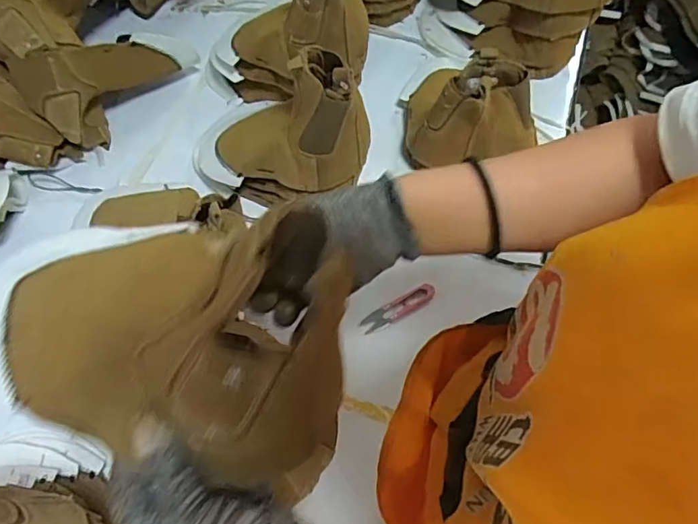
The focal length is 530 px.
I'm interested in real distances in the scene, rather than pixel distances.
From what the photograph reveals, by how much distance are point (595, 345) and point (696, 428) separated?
6.5 centimetres

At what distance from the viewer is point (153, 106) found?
0.86 metres

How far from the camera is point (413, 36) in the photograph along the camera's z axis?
902mm

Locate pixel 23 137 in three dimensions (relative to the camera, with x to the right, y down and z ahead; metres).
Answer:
(-0.465, -0.178, 0.736)

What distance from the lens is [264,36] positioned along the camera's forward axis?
745mm

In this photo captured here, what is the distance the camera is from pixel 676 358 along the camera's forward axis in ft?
0.68

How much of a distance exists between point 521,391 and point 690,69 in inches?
73.22

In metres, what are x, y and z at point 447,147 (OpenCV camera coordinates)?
(0.126, -0.149, 0.688)

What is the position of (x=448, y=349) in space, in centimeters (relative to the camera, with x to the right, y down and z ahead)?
(8.7, 7.7, 47.2)

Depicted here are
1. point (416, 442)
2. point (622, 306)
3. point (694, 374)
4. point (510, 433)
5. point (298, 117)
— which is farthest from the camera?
point (298, 117)

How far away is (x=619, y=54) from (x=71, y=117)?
175.0cm

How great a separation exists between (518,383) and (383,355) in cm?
35.1

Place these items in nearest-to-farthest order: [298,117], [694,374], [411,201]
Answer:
[694,374] → [411,201] → [298,117]

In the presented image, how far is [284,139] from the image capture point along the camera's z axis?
666 millimetres

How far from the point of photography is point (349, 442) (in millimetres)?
626

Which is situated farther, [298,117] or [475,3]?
[475,3]

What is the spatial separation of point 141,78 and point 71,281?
0.57 meters

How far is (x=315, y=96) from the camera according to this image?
0.61m

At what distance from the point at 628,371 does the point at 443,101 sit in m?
0.49

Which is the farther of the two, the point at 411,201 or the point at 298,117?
the point at 298,117

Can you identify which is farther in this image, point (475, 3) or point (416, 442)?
point (475, 3)

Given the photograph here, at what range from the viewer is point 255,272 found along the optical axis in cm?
23.5

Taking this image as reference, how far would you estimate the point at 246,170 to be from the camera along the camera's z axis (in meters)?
0.70
